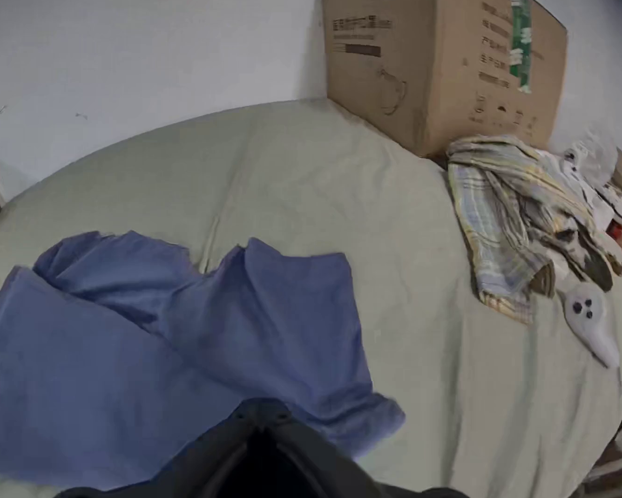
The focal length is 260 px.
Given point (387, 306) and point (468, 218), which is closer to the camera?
point (387, 306)

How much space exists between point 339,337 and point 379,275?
9.0 centimetres

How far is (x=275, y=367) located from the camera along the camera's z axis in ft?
0.621

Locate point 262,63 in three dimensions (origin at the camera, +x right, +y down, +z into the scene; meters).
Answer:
(-0.137, -0.677, 0.810)

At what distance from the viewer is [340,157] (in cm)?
49.3

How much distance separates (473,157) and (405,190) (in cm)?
16.7

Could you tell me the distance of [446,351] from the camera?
214 mm

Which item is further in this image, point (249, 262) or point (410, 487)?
point (249, 262)

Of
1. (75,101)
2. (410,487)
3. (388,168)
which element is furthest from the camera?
(75,101)

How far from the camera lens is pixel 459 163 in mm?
449

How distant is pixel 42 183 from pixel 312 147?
40.66 inches

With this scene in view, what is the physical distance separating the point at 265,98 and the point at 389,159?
63.4 cm

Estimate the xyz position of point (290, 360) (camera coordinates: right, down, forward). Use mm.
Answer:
(-15, 87, 195)

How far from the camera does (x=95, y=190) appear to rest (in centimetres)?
47.6

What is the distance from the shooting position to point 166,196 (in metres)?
0.407

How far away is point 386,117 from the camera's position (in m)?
0.617

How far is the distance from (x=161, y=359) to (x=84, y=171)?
790 millimetres

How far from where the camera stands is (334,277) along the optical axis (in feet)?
0.881

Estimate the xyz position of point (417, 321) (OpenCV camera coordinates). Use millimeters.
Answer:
(105, 65, 238)

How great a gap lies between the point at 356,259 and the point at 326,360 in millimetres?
128

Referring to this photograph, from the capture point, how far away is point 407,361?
0.207 meters

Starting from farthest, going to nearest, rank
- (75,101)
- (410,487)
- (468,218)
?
(75,101) → (468,218) → (410,487)

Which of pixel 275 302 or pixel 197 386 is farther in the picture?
pixel 275 302
